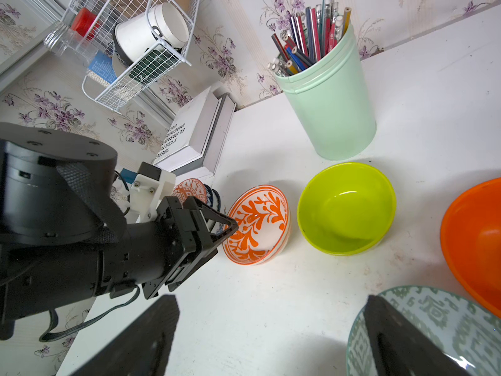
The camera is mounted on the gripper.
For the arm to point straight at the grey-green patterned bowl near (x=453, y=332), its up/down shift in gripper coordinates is 9 centimeters down.
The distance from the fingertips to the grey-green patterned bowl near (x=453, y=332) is 18 centimeters.
